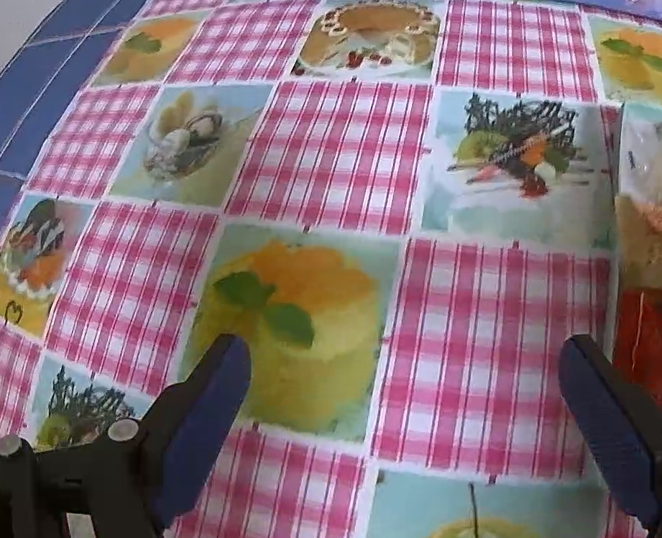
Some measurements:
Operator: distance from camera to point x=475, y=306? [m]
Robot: 0.229 metres
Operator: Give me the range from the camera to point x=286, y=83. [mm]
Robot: 334 millimetres
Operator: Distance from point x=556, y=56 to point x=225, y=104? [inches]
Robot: 10.8 inches
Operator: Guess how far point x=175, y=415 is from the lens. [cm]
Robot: 8.4 centimetres
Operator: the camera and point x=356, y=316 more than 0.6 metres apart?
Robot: no
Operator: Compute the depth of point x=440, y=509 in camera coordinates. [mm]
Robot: 191 millimetres
